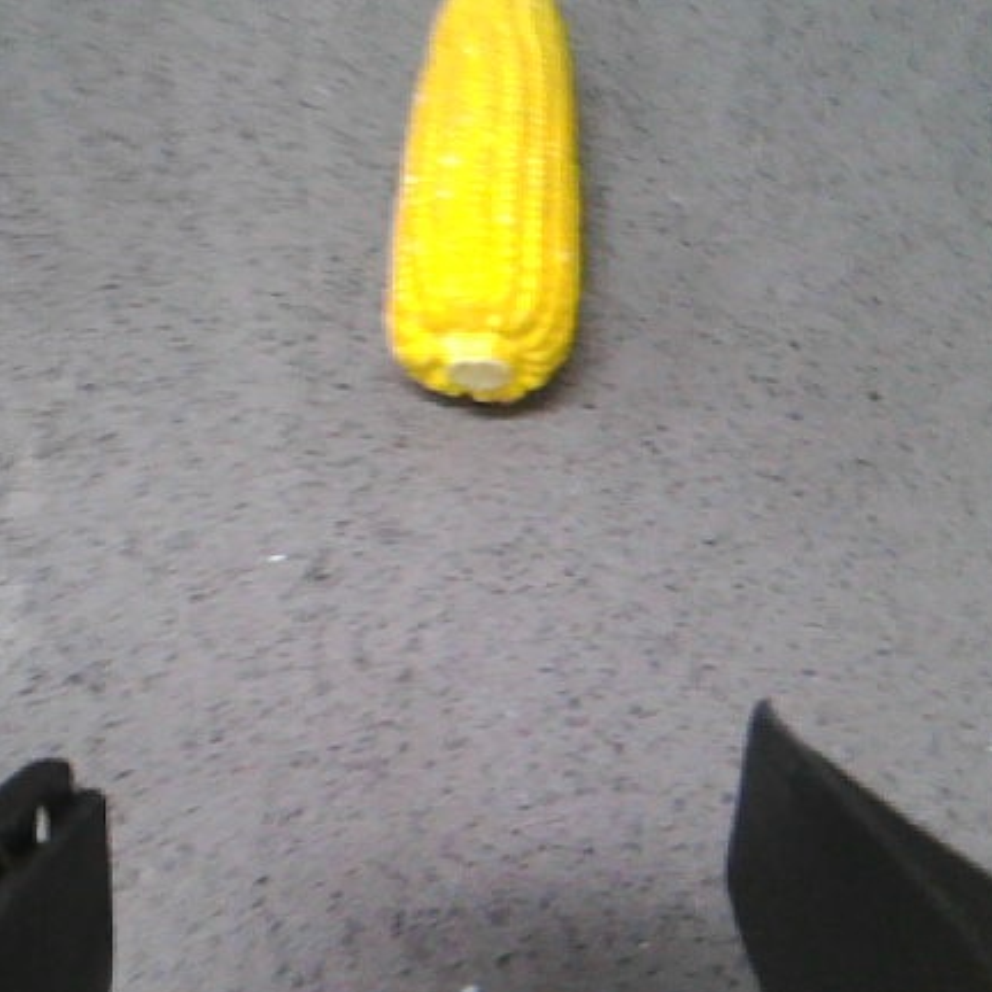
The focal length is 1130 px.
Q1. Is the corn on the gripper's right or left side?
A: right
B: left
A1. A: right

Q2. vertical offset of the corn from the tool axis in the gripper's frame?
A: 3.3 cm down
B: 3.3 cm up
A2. B: 3.3 cm up

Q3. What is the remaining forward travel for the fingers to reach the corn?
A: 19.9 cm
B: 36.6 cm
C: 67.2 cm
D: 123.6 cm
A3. A: 19.9 cm

